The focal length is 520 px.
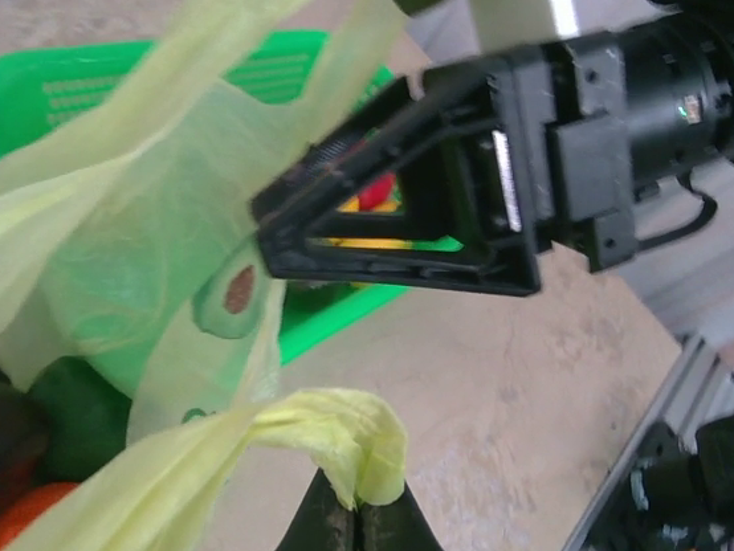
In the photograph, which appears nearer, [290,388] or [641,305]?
[290,388]

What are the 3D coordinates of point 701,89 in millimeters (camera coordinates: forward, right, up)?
(164, 104, 58)

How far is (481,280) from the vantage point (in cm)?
14.9

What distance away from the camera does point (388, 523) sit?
69 mm

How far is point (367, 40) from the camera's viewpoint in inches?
7.87

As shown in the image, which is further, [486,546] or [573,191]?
[486,546]

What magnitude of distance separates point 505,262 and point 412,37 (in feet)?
2.653

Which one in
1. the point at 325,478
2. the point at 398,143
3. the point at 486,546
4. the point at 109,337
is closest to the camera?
the point at 325,478

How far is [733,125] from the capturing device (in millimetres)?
171

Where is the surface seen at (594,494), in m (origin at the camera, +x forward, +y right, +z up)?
(0.494, 0.217, -0.210)

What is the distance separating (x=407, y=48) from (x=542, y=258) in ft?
1.244

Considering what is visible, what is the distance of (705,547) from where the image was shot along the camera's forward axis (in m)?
0.514

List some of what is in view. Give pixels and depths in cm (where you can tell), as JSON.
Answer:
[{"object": "yellow fruit", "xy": [374, 244]}, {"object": "plastic bag", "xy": [155, 247], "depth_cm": 24.2}, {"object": "dark green fruit", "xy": [82, 412], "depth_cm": 25.8}, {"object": "red fruit", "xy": [382, 190]}]

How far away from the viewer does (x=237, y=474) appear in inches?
13.79

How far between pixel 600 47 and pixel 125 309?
225 mm

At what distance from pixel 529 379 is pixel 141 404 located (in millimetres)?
396

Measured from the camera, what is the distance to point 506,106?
130 millimetres

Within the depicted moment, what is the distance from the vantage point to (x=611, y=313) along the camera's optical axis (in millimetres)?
659
